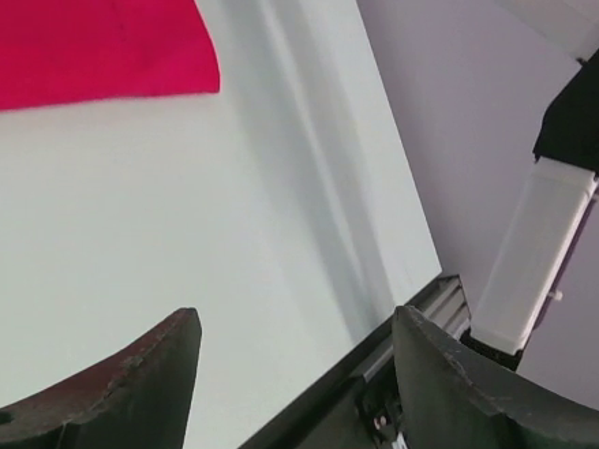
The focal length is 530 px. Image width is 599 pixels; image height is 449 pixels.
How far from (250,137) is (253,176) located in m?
0.040

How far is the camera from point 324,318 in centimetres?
54.4

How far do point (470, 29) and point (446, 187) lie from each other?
9.35 inches

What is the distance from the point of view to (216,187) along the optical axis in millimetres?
456

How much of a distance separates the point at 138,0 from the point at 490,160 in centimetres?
58.6

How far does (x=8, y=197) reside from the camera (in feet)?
1.004

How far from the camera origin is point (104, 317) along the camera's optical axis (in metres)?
0.339

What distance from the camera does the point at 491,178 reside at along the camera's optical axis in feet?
2.718

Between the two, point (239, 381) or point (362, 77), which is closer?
point (239, 381)

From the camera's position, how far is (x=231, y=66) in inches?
20.33

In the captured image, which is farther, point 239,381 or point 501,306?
point 501,306

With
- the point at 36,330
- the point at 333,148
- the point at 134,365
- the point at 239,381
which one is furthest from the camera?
the point at 333,148

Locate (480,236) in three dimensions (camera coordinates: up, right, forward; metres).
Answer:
(-0.018, 0.291, 0.857)

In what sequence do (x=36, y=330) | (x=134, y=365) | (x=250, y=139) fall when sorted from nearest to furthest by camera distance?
(x=134, y=365) → (x=36, y=330) → (x=250, y=139)

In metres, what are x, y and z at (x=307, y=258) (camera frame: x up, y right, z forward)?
(-0.034, 0.008, 0.546)

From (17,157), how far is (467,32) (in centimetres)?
68.1

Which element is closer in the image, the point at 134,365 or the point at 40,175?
the point at 134,365

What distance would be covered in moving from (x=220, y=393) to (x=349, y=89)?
18.18 inches

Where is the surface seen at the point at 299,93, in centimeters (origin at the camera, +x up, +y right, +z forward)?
(14.9, -0.1, 61.1)

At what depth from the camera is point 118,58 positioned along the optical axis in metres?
0.388

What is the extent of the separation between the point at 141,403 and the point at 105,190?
0.292 m

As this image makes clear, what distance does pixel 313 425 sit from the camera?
484 mm

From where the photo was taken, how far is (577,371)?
82.2 centimetres
